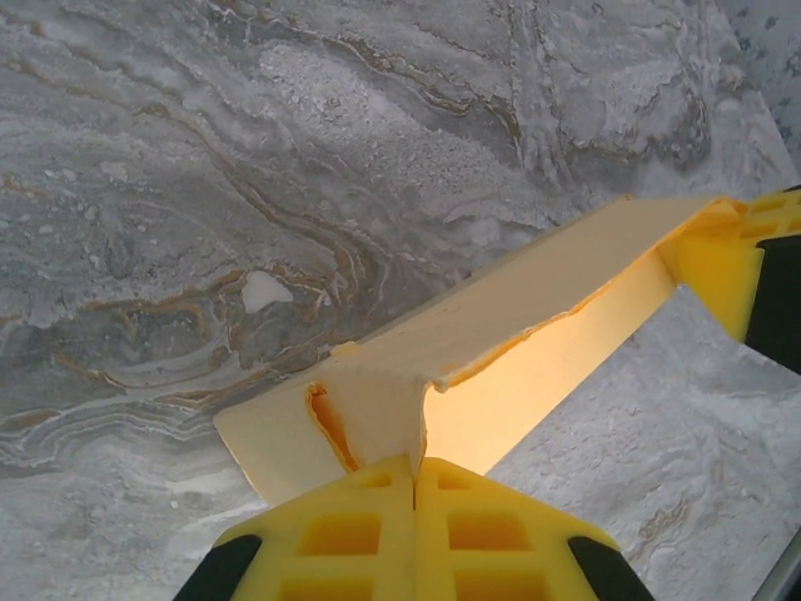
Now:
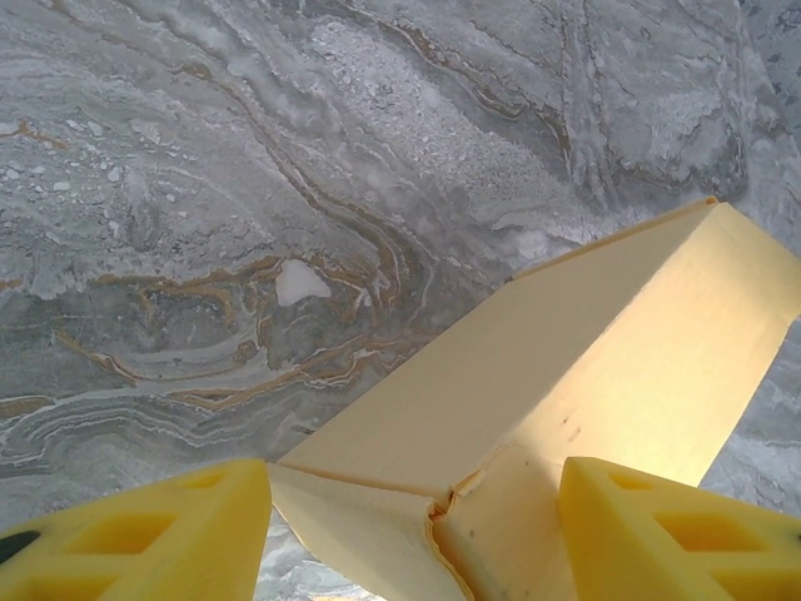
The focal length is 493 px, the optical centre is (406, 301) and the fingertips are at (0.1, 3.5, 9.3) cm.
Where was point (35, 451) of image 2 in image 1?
[48, 454]
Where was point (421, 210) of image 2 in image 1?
[373, 213]
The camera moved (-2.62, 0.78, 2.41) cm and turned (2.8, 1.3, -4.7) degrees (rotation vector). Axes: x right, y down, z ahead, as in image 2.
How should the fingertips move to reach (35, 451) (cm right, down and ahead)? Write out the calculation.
In image 1: (48, 454)
Lens distortion: small, but there's too little parallax to triangulate reliably
Estimated depth ≈ 13.6 cm
Right of the camera ≈ -10.4 cm
Down from the camera ≈ 4.2 cm
Offset = (right, down, depth) - fingertips = (-10.4, 4.2, 13.6) - (0.1, 3.5, 9.3) = (-10.5, 0.7, 4.3) cm
Between the fingers? no
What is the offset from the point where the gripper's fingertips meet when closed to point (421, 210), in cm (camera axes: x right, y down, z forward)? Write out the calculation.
In image 1: (373, 213)
Lens distortion: small
Corrected for the turn = (373, 213) rotated by (-2.8, -1.3, 4.7) degrees = (368, 235)
Parallax in x = 368 - 421 = -53 px
Pixels from centre = 368 - 406 = -38 px
Depth = (focal length * move right - pixels from centre * move ahead) / parallax = (493 * (-2.62) - (-38) * 2.41) / (-53) = (-1291.66 - (-91.58)) / (-53) = -1200.08 / (-53) = 22.6 cm
Right of the camera = (x - centre x) * depth / focal length = (421 - 406) * 22.6 / 493 = 0.7 cm
Down from the camera = (y - centre y) * depth / focal length = (210 - 301) * 22.6 / 493 = -4.2 cm
Offset = (right, down, depth) - fingertips = (0.7, -4.2, 22.6) - (0.1, 3.5, 9.3) = (0.6, -7.7, 13.3) cm
Between the fingers? no
